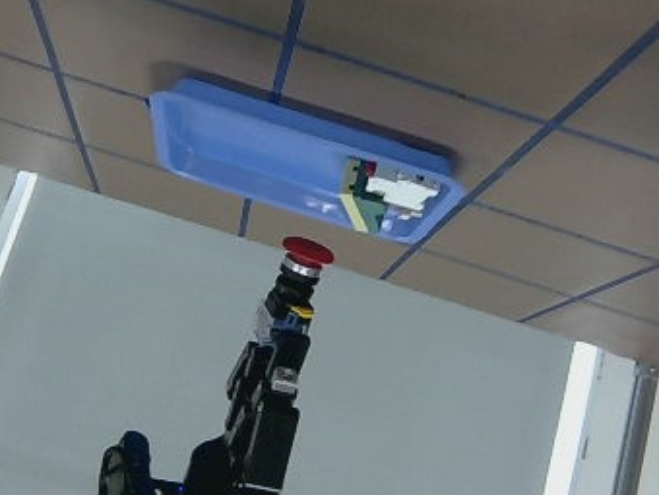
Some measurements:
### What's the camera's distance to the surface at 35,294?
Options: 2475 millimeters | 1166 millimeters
2475 millimeters

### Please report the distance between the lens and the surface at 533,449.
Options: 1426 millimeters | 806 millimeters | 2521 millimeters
2521 millimeters

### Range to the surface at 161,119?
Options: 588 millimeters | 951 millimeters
951 millimeters

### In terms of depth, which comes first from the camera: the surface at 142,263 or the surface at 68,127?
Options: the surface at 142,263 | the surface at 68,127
the surface at 68,127

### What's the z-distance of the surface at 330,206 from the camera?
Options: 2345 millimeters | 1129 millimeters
1129 millimeters

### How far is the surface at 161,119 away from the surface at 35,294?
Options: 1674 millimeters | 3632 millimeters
1674 millimeters

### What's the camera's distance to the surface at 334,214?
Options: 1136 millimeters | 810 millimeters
1136 millimeters

